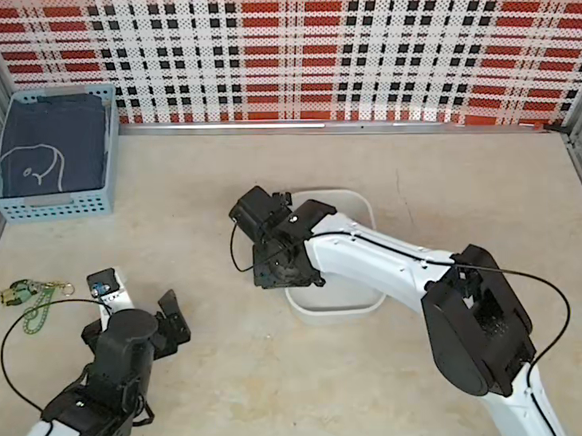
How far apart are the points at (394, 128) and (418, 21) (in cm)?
27.6
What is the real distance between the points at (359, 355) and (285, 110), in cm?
57.1
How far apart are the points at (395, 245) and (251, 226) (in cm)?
23.0
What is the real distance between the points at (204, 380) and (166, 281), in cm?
18.8
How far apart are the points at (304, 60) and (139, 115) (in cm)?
38.0
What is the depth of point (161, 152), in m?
1.192
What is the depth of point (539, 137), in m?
1.273
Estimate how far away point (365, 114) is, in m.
1.273
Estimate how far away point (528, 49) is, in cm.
114.5
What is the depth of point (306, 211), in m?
0.737
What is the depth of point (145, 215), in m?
1.111
